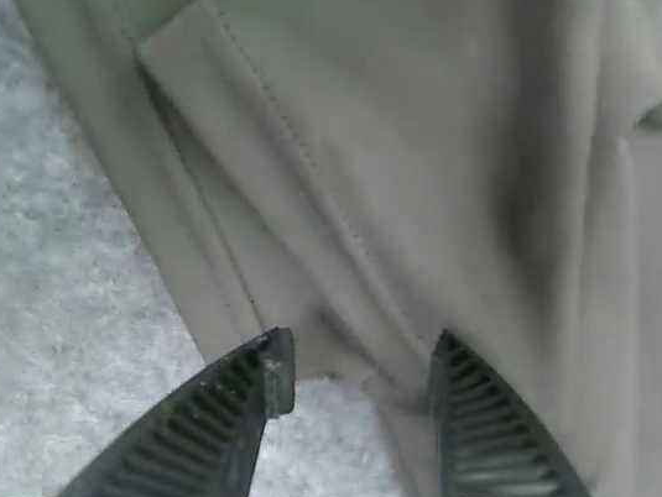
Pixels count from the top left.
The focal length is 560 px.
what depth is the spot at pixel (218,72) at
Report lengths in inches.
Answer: The camera is 4.8 inches from the spot at pixel (218,72).
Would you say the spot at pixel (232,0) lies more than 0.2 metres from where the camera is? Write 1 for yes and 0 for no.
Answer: 0
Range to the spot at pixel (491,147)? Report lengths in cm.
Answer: The depth is 12.8 centimetres.
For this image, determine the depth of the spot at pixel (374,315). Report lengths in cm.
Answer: Estimated at 14.2 centimetres.
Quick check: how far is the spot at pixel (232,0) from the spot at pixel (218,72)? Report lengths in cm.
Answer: Around 1.5 centimetres.
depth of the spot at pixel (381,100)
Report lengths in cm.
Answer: The camera is 12.4 centimetres from the spot at pixel (381,100).
